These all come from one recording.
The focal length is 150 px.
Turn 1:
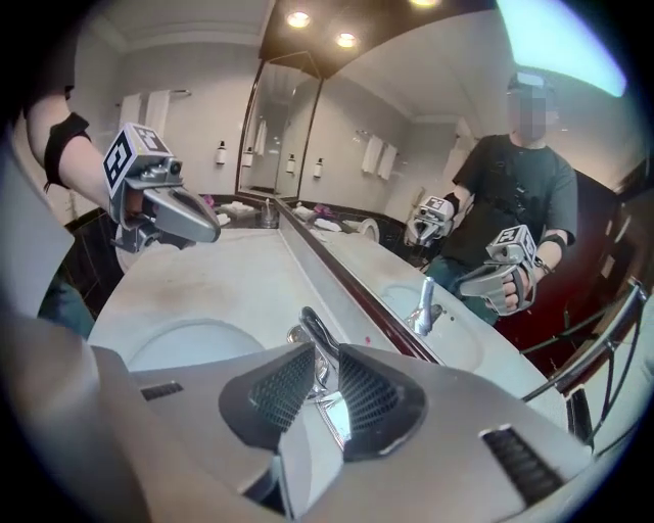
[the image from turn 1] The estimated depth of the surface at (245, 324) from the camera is 29.8 centimeters.
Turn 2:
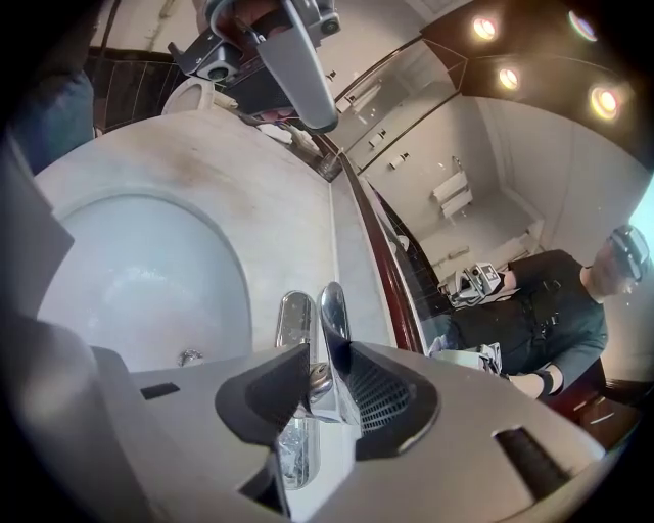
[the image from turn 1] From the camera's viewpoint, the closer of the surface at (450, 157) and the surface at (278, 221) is the surface at (278, 221).
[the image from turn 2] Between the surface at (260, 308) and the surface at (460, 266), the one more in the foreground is the surface at (260, 308).
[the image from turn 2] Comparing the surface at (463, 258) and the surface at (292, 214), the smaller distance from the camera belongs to the surface at (292, 214).
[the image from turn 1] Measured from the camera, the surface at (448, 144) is 107.1 centimeters away.
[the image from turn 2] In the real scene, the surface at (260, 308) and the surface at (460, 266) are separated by 177.0 centimeters, point to point.
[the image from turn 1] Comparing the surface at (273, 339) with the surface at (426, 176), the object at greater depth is the surface at (426, 176).
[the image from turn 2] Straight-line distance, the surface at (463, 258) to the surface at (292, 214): 169.6 centimeters.
